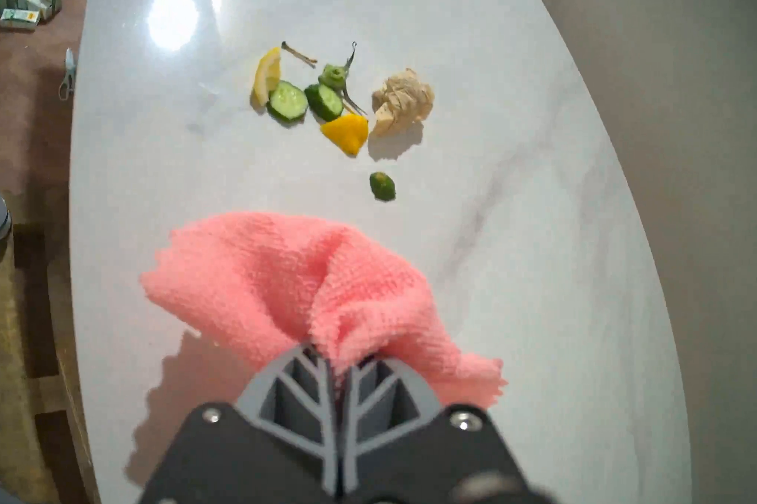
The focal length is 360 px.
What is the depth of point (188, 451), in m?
0.06
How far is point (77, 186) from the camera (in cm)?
14.9
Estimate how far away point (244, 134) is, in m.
0.20
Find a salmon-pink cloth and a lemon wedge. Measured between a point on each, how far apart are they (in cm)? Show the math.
Salmon-pink cloth: at (266, 282), depth ≈ 11.8 cm
Lemon wedge: at (269, 65), depth ≈ 21.1 cm
Difference in the image plane ≈ 12.2 cm
Depth difference = 21.1 − 11.8 = 9.3 cm
Total distance = √(difference in the image plane² + depth difference²) = √(12.2² + 9.3²) = 15.3 cm
